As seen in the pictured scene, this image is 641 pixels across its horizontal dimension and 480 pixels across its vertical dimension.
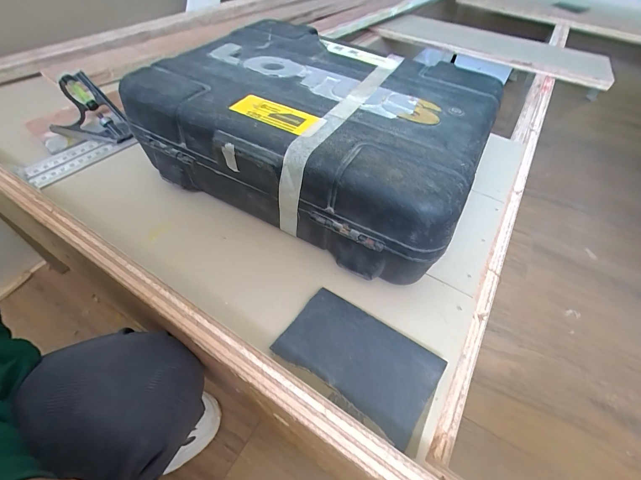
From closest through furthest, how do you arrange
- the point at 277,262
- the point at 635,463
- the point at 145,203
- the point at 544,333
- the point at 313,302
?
the point at 313,302, the point at 277,262, the point at 145,203, the point at 635,463, the point at 544,333

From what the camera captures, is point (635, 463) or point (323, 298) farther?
point (635, 463)

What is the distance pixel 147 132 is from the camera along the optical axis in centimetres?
28.7

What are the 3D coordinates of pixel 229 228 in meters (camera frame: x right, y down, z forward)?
(-0.091, -0.011, 0.307)

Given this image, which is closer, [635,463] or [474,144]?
[474,144]

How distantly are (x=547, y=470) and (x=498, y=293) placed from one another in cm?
34.0

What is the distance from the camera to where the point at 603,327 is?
28.65 inches

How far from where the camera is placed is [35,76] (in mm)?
446

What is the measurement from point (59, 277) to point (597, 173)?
162.2cm

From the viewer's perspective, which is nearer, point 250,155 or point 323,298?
point 250,155

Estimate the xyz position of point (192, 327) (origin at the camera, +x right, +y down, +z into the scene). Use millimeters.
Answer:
(-89, 62, 214)

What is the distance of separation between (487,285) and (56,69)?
64.7 centimetres

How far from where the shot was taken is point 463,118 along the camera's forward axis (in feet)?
0.89

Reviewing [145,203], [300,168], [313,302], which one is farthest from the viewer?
[145,203]

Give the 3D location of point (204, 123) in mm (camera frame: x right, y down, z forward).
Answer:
(-95, -95, 249)

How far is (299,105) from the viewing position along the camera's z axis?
26.7 cm

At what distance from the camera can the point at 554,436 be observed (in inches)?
22.84

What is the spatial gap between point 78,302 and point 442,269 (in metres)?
0.79

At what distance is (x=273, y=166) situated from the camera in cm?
22.8

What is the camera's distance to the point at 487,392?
0.62 meters

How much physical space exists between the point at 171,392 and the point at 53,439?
0.07m

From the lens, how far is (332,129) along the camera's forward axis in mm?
243

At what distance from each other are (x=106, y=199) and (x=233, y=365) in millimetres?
253
